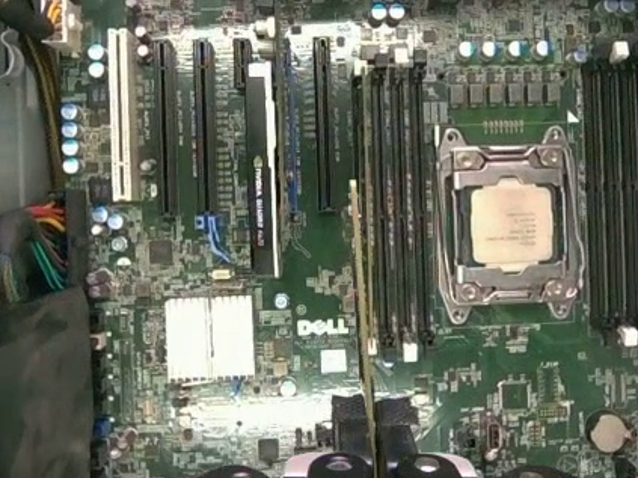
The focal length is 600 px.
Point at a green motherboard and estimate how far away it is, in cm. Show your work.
Position in the image: (509, 382)
Edge pixels: (92, 231), (590, 204)
Size in the image = √((590 - 92)² + (231 - 204)²) = 499 px
Physical size ≈ 26.1 cm
Distance = focal length · physical size / size in the image = 600 · 26.1 / 499 = 31.4 cm
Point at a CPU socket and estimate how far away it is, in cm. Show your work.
Position in the image: (509, 239)
Edge pixels: (436, 226), (576, 218)
Size in the image = √((576 - 436)² + (226 - 218)²) = 140 px
Physical size ≈ 7.6 cm
Distance = focal length · physical size / size in the image = 600 · 7.6 / 140 = 32.6 cm
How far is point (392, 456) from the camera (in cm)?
13.1
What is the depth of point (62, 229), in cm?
28.3
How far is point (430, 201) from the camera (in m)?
0.318
